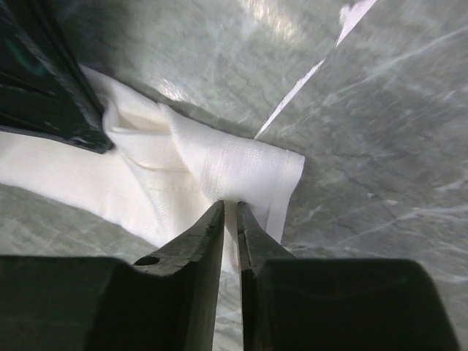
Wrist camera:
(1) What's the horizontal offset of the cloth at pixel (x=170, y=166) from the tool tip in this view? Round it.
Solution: Left by 4 centimeters
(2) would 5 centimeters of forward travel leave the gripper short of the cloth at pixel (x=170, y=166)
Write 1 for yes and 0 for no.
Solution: 0
